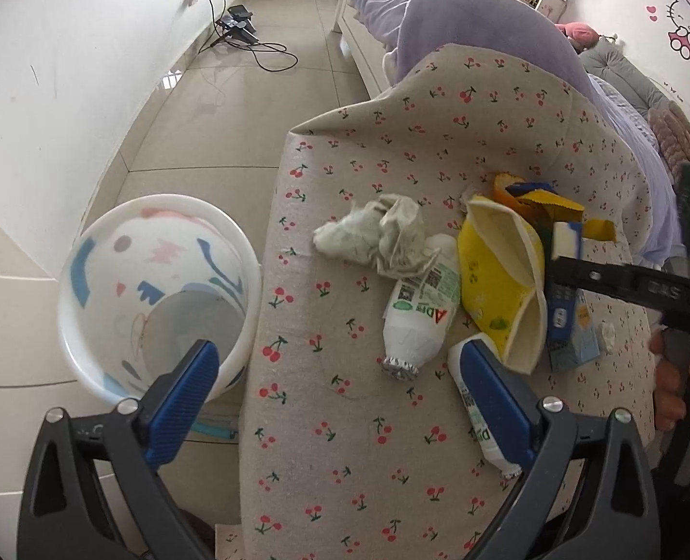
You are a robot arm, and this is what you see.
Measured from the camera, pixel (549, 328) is 18 cm away.
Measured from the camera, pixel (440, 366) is 21 cm away.
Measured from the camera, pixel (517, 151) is 26 cm away.
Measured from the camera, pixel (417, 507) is 16 cm away.
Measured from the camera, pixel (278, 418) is 17 cm away.
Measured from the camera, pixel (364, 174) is 27 cm away.
